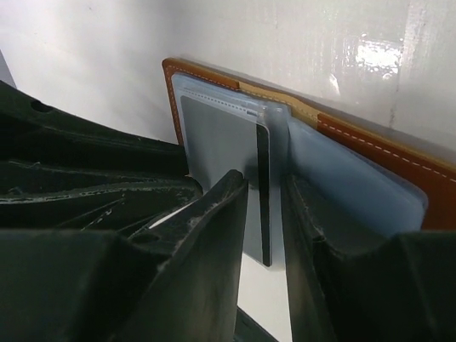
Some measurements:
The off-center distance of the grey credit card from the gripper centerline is 1.9 cm to the left.
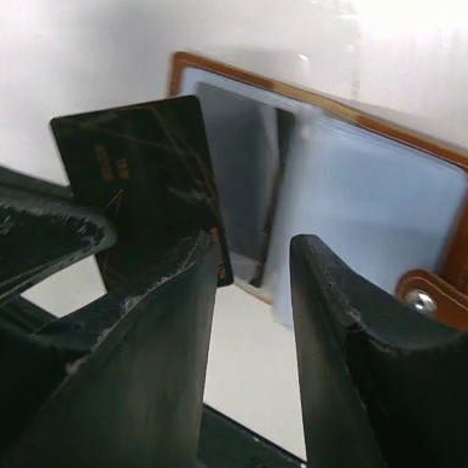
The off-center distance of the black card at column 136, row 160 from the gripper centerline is 4.3 cm to the left.
